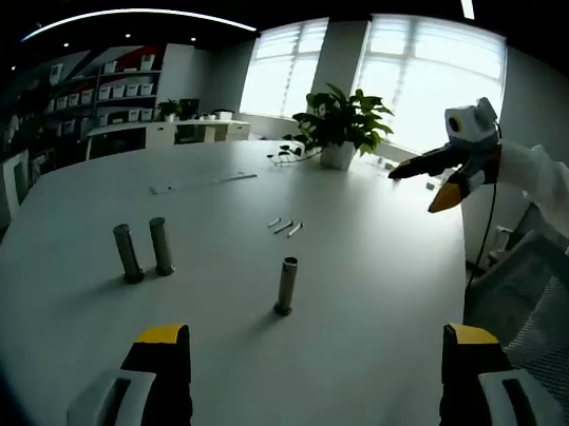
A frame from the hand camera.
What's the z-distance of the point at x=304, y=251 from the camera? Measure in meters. Estimated at 0.320 m.
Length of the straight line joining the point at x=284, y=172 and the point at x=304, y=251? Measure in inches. Best guess: 17.2 in.
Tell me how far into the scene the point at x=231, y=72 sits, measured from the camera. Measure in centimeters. About 406.9 cm from the camera.
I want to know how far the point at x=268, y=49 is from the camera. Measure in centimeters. Roughly 335.5 cm.
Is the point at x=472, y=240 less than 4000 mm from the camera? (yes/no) Yes
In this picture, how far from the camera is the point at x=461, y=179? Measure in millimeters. That's 196 mm.
